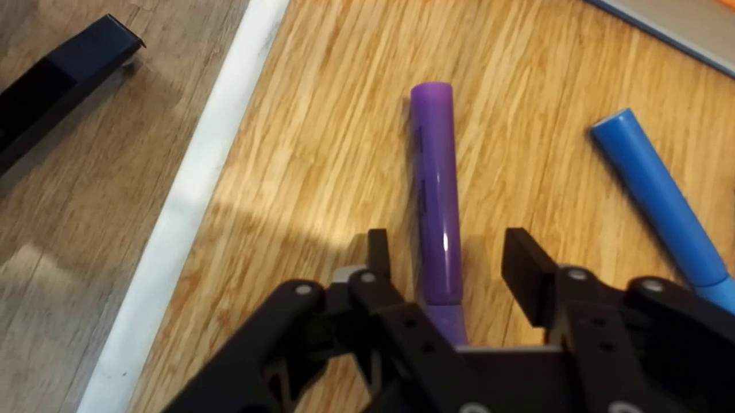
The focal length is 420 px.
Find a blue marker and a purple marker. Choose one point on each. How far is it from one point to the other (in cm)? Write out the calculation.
Blue marker: at (660, 195), depth ≈ 20.0 cm
Purple marker: at (439, 195), depth ≈ 17.3 cm
Gap across the image ≈ 11.0 cm
Depth gap = 20.0 − 17.3 = 2.7 cm
Distance = √(gap across the image² + depth gap²) = √(11.0² + 2.7²) = 11.3 cm
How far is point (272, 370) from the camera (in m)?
0.091
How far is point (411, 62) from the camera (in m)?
0.195
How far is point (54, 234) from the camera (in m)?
0.844
